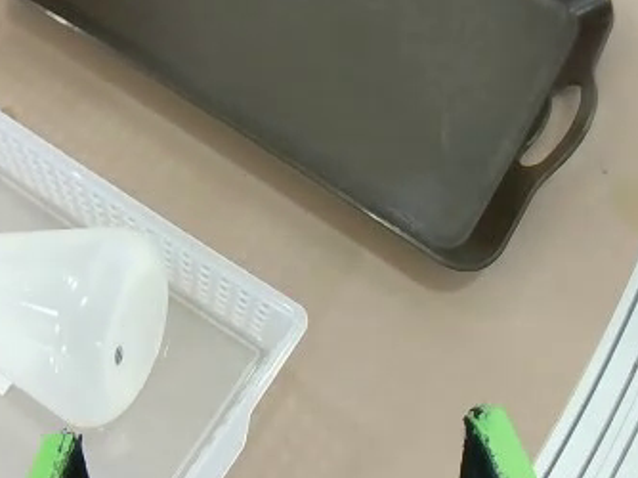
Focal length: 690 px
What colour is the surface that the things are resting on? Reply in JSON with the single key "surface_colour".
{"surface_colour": "tan"}

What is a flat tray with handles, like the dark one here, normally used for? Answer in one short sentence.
It is normally used for carrying or serving food and drinks.

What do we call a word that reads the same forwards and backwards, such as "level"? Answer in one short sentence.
A word like that is called a palindrome.

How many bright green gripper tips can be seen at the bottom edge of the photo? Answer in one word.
Two

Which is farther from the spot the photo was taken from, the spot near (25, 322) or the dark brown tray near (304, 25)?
the dark brown tray

